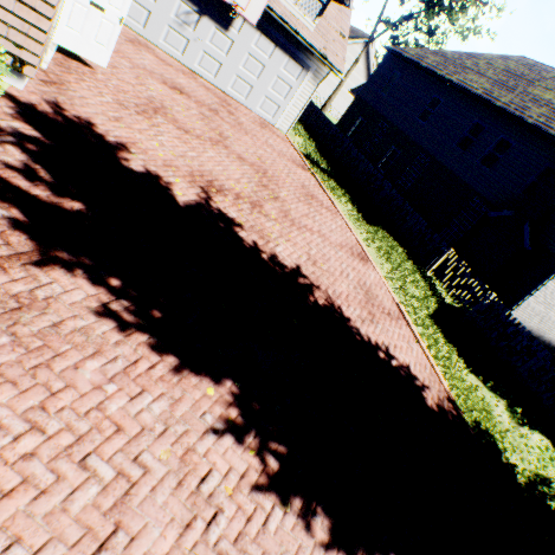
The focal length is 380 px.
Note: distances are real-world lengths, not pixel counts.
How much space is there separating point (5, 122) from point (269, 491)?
637cm

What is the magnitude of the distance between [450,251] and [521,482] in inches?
349

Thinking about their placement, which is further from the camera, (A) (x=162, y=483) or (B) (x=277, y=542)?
(B) (x=277, y=542)

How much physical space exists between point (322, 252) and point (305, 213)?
196 cm

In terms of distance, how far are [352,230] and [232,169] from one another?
4925mm

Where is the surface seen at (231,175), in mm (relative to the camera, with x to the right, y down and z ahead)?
(-1139, -2585, 10011)

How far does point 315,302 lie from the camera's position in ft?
26.4

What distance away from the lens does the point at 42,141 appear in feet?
20.4

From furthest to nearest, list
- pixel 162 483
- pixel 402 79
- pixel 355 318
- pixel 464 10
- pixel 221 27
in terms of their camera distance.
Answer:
pixel 464 10 → pixel 402 79 → pixel 221 27 → pixel 355 318 → pixel 162 483

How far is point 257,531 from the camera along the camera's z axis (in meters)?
4.00

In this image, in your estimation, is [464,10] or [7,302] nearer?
[7,302]

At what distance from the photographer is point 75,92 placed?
802cm

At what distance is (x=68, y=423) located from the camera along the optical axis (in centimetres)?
367

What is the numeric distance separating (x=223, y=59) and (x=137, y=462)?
15908 mm

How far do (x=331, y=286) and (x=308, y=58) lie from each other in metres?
12.0

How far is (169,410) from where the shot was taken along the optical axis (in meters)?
4.36

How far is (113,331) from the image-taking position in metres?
4.61

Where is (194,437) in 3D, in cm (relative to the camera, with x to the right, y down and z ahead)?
(-93, 184, 431)

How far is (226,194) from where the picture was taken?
8.99 m

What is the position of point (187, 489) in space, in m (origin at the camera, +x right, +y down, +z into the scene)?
(-0.92, 2.20, 3.88)

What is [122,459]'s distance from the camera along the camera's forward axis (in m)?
3.72

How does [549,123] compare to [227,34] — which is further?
[549,123]

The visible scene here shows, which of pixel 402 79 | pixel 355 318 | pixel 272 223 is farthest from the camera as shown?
pixel 402 79
